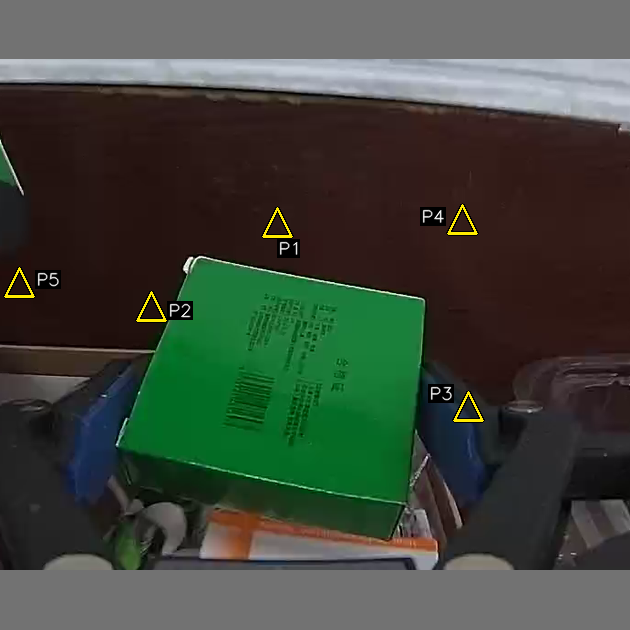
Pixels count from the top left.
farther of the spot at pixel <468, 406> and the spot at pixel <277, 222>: spot at pixel <277, 222>
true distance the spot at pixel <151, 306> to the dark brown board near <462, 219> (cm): 13.6
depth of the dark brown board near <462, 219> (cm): 27.8
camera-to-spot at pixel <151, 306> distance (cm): 28.5
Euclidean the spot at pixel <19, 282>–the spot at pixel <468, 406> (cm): 23.1
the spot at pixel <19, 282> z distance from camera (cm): 27.8
